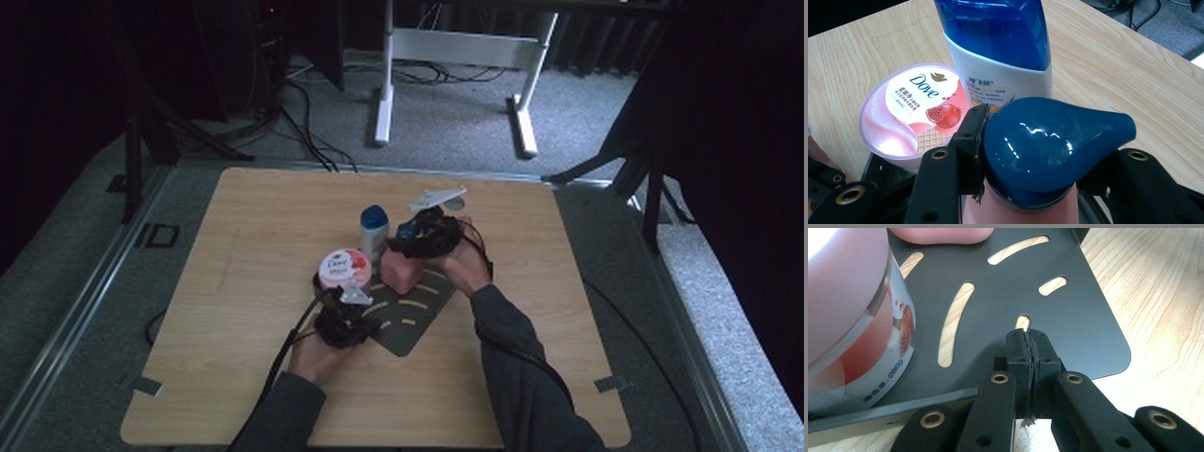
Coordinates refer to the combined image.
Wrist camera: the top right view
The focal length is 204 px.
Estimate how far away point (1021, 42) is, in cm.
8.9
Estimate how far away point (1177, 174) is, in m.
0.20
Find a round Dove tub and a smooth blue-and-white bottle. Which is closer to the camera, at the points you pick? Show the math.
Round Dove tub: at (914, 109), depth ≈ 16.7 cm
Smooth blue-and-white bottle: at (1004, 51), depth ≈ 9.2 cm
Depths: 9.2 < 16.7
Answer: smooth blue-and-white bottle
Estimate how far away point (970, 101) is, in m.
0.12
